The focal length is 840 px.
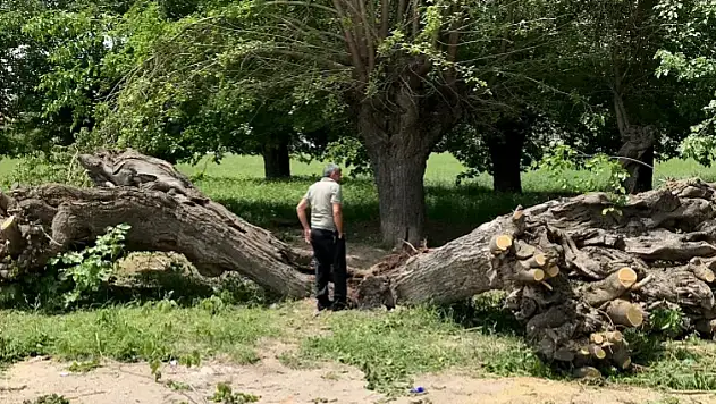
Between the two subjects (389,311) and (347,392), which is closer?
(347,392)

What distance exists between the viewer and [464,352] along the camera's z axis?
7.04 m

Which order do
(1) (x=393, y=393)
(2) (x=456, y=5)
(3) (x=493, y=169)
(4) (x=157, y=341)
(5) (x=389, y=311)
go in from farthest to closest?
(3) (x=493, y=169) > (2) (x=456, y=5) > (5) (x=389, y=311) > (4) (x=157, y=341) > (1) (x=393, y=393)

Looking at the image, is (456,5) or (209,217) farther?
(456,5)

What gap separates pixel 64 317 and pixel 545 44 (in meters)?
7.63

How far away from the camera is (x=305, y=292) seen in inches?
363

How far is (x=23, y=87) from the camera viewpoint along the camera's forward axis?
80.8 ft

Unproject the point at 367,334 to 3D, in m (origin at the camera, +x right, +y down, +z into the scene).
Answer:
(0.08, 1.19, 7.58)

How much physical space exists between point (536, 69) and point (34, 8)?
14674mm

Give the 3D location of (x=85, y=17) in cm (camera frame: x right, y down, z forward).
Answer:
(-412, -279, 1276)

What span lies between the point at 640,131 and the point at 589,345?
6380 mm

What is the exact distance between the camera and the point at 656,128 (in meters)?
15.4

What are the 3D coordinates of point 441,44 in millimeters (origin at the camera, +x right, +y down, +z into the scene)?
(1177, -2204, 11779)

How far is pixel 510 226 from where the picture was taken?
24.1 feet

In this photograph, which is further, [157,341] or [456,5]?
[456,5]

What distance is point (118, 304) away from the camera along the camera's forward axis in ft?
29.3

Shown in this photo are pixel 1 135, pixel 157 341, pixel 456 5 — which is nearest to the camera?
pixel 157 341

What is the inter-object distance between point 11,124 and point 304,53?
1707 cm

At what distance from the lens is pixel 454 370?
21.7 ft

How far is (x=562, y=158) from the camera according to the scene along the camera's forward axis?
855 centimetres

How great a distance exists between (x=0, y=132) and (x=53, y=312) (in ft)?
68.4

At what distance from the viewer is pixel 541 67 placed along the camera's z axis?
12316 millimetres

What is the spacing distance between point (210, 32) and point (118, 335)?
576cm
